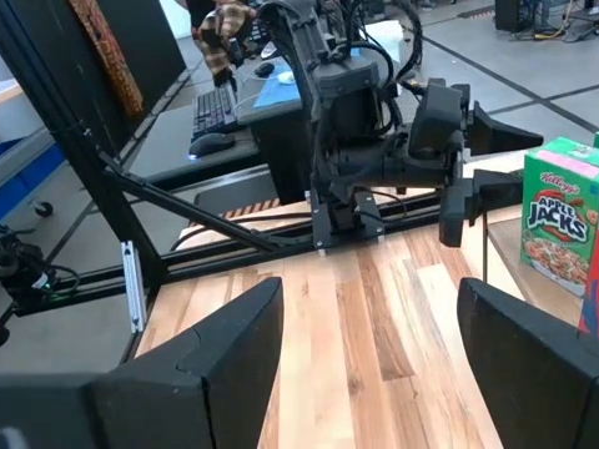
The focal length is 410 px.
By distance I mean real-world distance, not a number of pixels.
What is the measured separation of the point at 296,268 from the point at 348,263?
0.309 ft

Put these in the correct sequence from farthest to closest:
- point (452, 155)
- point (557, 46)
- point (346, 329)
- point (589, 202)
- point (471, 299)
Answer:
point (557, 46)
point (346, 329)
point (452, 155)
point (589, 202)
point (471, 299)

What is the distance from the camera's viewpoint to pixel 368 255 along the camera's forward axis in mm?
689

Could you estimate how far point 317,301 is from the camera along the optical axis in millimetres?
632

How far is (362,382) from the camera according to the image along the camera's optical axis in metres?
0.494

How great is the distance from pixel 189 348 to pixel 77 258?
9.409 feet

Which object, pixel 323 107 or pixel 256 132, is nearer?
pixel 323 107

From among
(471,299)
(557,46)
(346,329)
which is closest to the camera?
(471,299)

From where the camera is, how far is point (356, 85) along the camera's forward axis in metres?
0.379

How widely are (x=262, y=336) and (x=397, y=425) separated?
0.421 meters

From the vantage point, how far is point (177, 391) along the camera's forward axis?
5.3 cm

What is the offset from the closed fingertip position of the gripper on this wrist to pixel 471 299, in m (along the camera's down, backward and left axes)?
(-0.001, 0.015, -0.020)

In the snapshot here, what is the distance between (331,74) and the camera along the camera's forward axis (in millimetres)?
380

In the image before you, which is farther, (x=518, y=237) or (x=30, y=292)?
(x=30, y=292)

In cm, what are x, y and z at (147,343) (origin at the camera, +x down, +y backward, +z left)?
(18.8, -65.7, 23.7)

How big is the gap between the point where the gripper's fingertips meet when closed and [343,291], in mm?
537

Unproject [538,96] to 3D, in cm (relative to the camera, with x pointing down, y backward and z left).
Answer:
(-100.0, -297.0, -186.4)

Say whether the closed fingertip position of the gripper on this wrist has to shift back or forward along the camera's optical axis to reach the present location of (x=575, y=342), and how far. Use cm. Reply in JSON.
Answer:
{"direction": "back", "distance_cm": 4.3}

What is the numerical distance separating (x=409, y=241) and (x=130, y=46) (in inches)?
151.09

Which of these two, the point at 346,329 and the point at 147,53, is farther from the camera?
the point at 147,53

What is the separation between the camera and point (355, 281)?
0.646 m

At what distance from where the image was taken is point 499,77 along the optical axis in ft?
11.433

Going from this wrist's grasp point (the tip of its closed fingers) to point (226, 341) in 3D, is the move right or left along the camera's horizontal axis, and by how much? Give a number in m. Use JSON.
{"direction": "left", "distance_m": 0.033}

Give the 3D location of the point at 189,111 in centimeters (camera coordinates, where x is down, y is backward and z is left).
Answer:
(-40.4, -148.4, 39.1)

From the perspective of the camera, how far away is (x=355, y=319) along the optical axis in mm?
580

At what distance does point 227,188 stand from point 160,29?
3.714 meters

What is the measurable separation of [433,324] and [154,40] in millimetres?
4249
